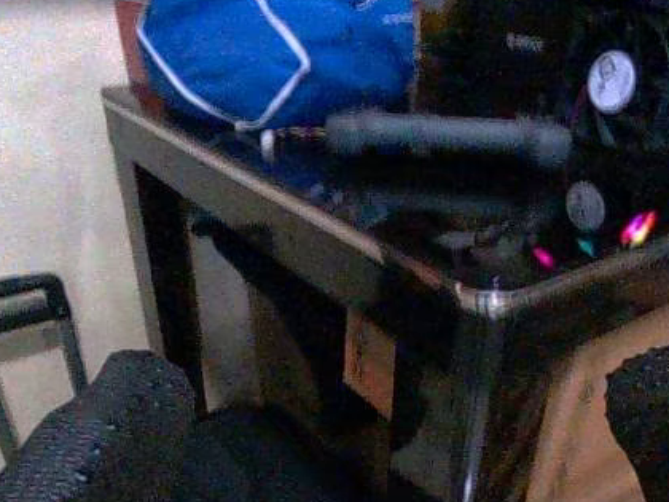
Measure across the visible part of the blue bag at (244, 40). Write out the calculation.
True size ≈ 27.3 cm
Edges: (139, 40), (413, 40)
Size in pixels = 413 - 139 = 274 px
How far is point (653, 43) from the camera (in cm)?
51.7
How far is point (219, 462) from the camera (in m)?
0.841
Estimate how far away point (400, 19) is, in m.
0.655
